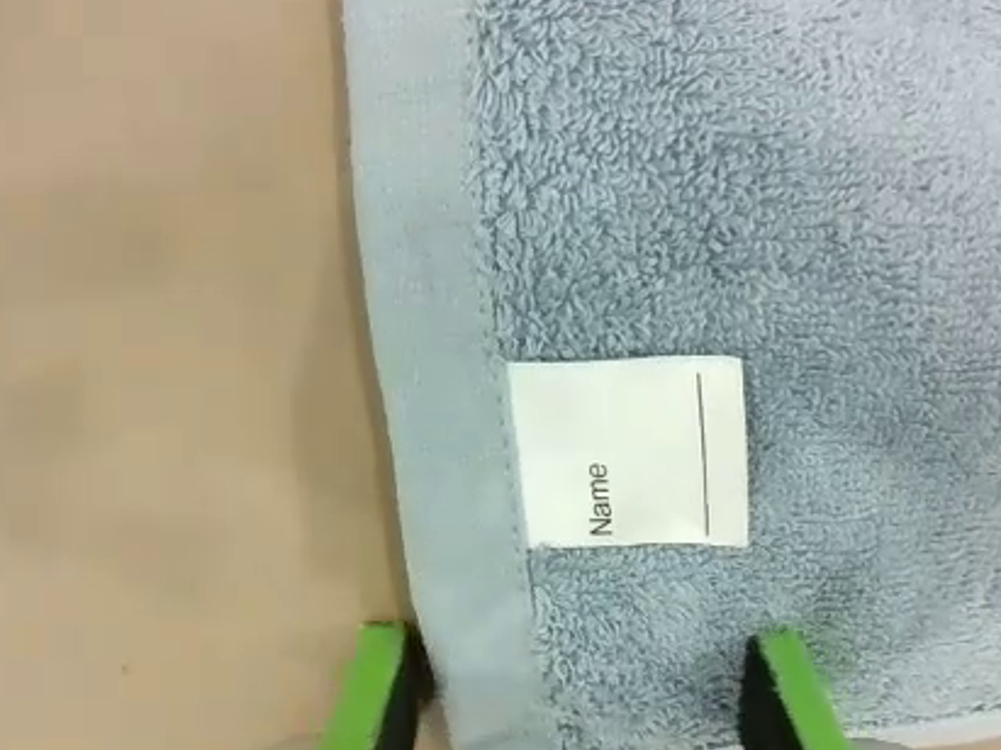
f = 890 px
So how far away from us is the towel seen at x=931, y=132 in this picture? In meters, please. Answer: I'd estimate 0.112m.
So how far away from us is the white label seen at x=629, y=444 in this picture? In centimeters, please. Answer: The depth is 13.2cm.
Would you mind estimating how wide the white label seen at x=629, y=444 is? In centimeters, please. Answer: It measures about 3.5cm.
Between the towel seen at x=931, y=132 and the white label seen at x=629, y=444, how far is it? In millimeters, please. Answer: 64mm
